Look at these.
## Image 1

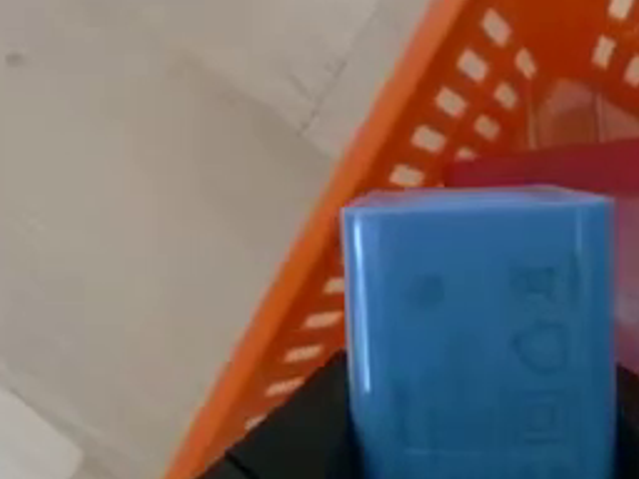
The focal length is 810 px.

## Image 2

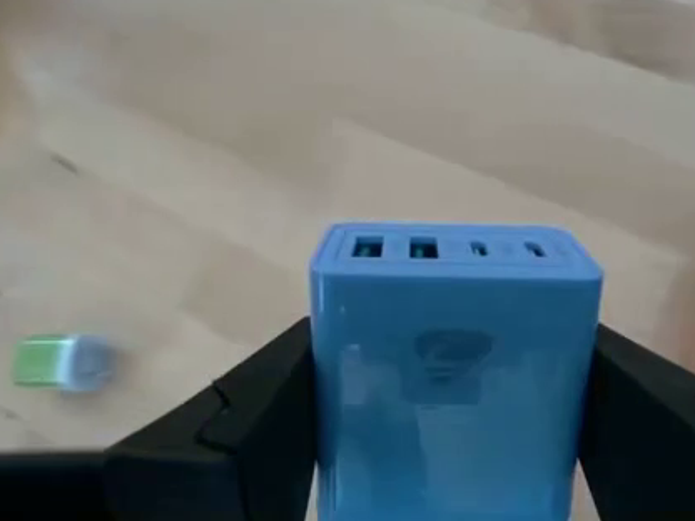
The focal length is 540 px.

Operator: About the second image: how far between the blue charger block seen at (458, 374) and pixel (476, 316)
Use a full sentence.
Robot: The vector from the blue charger block seen at (458, 374) to pixel (476, 316) has a length of 0.010 m.
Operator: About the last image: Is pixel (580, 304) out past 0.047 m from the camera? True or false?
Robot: true
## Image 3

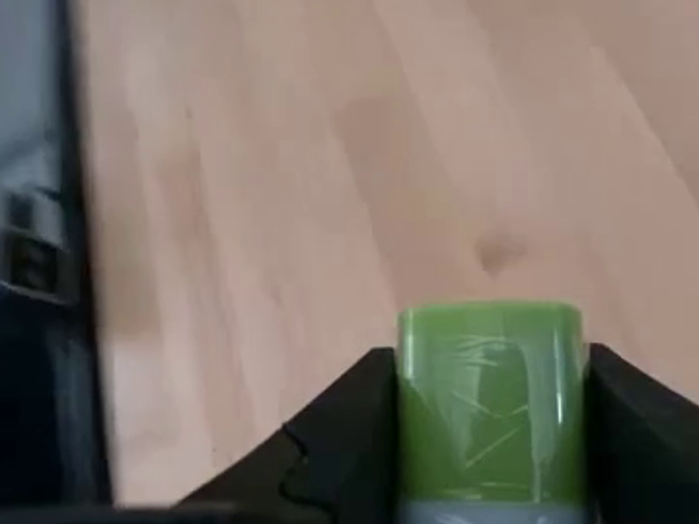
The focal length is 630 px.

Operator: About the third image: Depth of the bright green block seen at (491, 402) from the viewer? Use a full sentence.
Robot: The bright green block seen at (491, 402) appears at a camera distance of 0.082 m.
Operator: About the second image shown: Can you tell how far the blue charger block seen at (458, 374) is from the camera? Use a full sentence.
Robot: The blue charger block seen at (458, 374) sits 0.082 m from the camera.
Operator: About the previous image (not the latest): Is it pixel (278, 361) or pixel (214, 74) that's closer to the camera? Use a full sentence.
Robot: Of pixel (278, 361) and pixel (214, 74), the lower depth value goes to pixel (278, 361).
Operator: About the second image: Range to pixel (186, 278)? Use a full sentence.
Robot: Along the camera's viewing axis, pixel (186, 278) is 0.318 m out.
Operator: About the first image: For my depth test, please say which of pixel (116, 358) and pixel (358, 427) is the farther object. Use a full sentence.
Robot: Of the pair pixel (116, 358) and pixel (358, 427), the one farther out is pixel (116, 358).
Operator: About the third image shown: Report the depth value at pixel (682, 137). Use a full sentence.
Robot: Pixel (682, 137) has a depth from the camera of 0.256 m.
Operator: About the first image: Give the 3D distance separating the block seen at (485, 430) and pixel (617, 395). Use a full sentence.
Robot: Taking depth into account, the block seen at (485, 430) and pixel (617, 395) are 0.020 m apart.
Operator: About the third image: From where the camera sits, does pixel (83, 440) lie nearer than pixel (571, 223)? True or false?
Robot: false
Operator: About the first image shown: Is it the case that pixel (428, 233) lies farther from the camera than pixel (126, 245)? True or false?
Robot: false
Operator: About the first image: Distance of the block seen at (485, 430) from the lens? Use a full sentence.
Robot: From where the picture was taken, the block seen at (485, 430) is about 0.076 m away.
